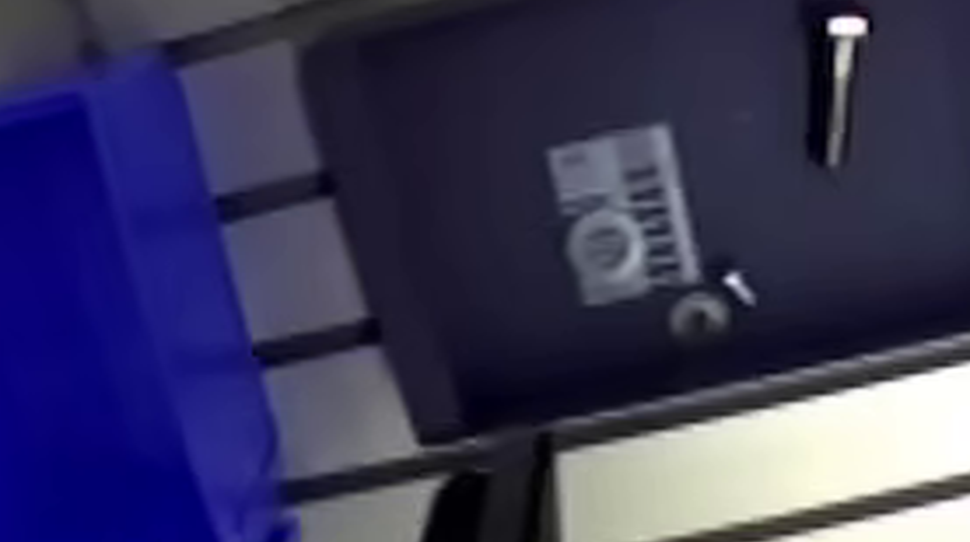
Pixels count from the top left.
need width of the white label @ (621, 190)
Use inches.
1.3
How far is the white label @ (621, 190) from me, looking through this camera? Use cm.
39.4
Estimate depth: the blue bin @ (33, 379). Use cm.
41.5
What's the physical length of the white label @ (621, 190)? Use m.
0.050
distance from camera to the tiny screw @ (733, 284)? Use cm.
40.2
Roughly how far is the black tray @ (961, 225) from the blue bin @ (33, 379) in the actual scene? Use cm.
30.4
